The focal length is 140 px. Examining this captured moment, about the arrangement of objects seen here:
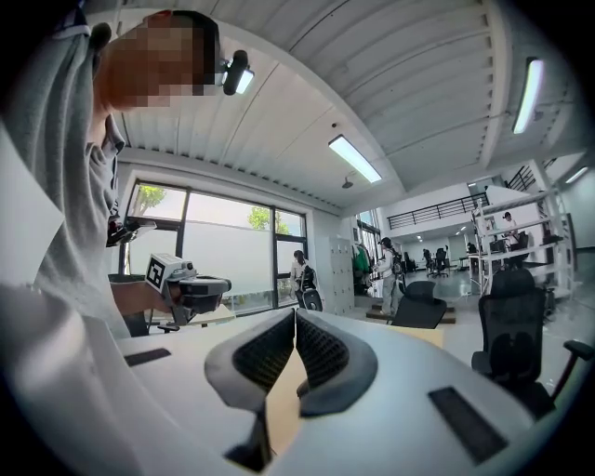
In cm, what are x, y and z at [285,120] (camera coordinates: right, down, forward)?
(-12.3, -138.2, 132.1)

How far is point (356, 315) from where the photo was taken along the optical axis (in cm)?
277.6

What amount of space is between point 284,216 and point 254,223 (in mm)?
776

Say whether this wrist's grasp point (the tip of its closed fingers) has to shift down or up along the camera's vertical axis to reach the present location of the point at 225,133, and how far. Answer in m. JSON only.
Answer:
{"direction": "up", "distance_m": 1.386}

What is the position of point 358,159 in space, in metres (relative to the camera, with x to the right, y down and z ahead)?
(0.773, -1.019, 1.535)

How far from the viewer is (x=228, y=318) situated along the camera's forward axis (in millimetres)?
1265

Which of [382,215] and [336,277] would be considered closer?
[336,277]

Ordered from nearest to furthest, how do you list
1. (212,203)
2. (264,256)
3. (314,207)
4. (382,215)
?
1. (212,203)
2. (264,256)
3. (314,207)
4. (382,215)

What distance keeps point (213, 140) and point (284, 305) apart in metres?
3.073

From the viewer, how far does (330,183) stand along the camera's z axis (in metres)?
2.689

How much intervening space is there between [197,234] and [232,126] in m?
1.658

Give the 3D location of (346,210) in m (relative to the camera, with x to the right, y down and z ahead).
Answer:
(1.394, -0.847, 3.775)

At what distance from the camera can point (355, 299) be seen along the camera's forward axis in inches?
135.06

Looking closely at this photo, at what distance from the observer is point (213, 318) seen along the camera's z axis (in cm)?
119.2

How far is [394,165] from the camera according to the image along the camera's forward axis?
2013 mm

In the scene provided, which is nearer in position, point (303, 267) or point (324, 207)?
point (303, 267)

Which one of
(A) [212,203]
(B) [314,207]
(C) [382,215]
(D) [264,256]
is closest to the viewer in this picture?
(A) [212,203]

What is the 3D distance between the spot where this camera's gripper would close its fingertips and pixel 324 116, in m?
1.904

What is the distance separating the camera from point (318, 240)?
3.084 metres

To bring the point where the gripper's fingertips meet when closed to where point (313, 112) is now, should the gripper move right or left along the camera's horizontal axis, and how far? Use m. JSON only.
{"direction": "right", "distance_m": 0.196}

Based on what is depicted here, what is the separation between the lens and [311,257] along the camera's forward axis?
10.666ft

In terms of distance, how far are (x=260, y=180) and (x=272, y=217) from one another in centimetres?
78.6

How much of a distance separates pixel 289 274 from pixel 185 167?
2.685 m

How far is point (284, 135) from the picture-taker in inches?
60.50

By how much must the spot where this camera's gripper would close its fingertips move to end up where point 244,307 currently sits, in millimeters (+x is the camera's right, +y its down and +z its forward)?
(-947, 1156, 2222)

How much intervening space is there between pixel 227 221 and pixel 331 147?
79.33 inches

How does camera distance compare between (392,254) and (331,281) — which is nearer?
(392,254)
